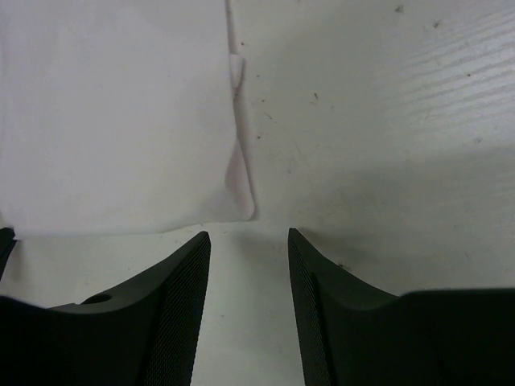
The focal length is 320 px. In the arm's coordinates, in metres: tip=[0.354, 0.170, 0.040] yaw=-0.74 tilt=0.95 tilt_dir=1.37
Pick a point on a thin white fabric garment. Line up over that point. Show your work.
Thin white fabric garment: at (118, 141)
Where the gripper would land: (269, 230)
Error right in the image ≈ -0.124 m
Error up in the image ≈ 0.052 m
Image right, in the arm's axes = (cos(yaw), sin(yaw)) = (cos(-0.74), sin(-0.74)) = (0.738, -0.674)
Image up, in the arm's axes = (-sin(yaw), cos(yaw)) = (0.674, 0.738)
Move = error right × image right + error up × image up = -0.124 × (0.738, -0.674) + 0.052 × (0.674, 0.738) = (-0.056, 0.122) m
New position = tip + move = (0.354, 0.170) + (-0.056, 0.122) = (0.298, 0.292) m
Distance to move = √((-0.056)² + 0.122²) = 0.134 m
Already lined up (within 0.02 m)? 0.134 ≥ 0.02, so no
